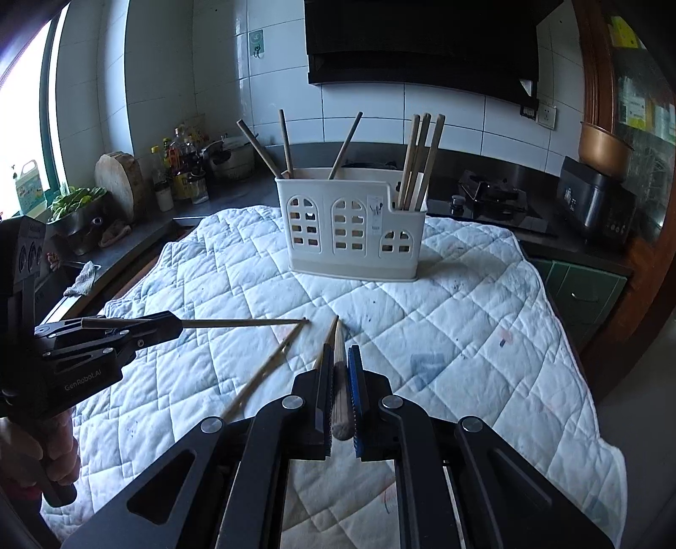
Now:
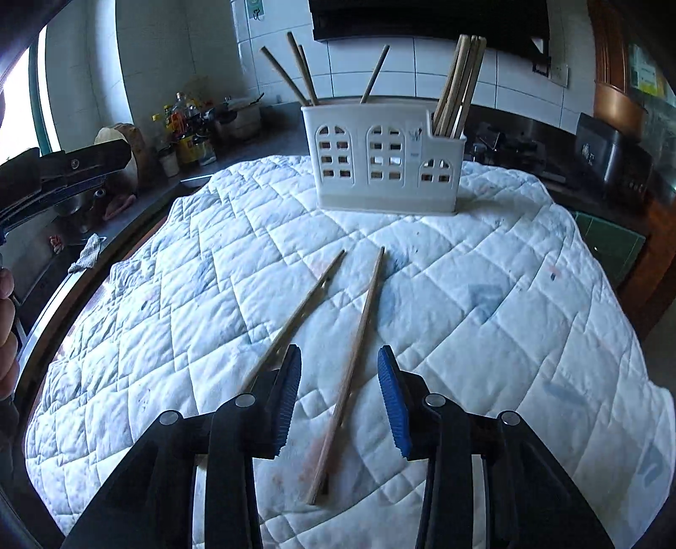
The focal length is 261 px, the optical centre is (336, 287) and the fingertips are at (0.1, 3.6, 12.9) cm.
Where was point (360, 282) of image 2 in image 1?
[313, 349]
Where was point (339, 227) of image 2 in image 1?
[305, 292]
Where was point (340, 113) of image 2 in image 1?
[308, 187]
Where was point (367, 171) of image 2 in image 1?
[332, 241]
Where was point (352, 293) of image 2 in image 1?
[305, 359]
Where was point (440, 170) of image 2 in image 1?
[400, 241]
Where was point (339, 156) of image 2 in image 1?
[307, 226]
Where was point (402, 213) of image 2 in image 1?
[364, 279]
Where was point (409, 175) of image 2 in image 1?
[370, 246]
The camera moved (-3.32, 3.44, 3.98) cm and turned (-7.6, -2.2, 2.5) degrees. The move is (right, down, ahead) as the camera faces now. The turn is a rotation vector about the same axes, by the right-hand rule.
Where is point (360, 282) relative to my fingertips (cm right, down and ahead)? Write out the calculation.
Match in image 1: (313, 349)
Lens distortion: small
With the camera's turn undone = (313, 349) rotated by (7.6, 2.2, -2.5) degrees = (325, 314)
Shift in x = 325 - 360 = -35 px
Pixels from centre = 325 - 336 = -11 px
Depth = (focal length * move right - pixels from centre * move ahead) / shift = (261 * (-3.32) - (-11) * 3.98) / (-35) = (-866.52 - (-43.78)) / (-35) = -822.74 / (-35) = 23.5 cm
Right of the camera = (x - centre x) * depth / focal length = (360 - 336) * 23.5 / 261 = 2.2 cm
Down from the camera = (y - centre y) * depth / focal length = (282 - 287) * 23.5 / 261 = -0.5 cm
From the fingertips = (right, down, depth) - fingertips = (2.2, -0.5, 23.5) - (0.1, 3.6, 12.9) = (2.1, -4.1, 10.6) cm
Between the fingers? no
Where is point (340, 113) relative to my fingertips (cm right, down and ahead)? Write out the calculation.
Match in image 1: (308, 187)
Lens distortion: too large to triangulate
Estimated depth ~ 24.3 cm
Right of the camera ~ 0.4 cm
Down from the camera ~ -19.3 cm
From the fingertips = (right, down, depth) - fingertips = (0.4, -19.3, 24.3) - (0.1, 3.6, 12.9) = (0.3, -22.9, 11.4) cm
Between the fingers? no
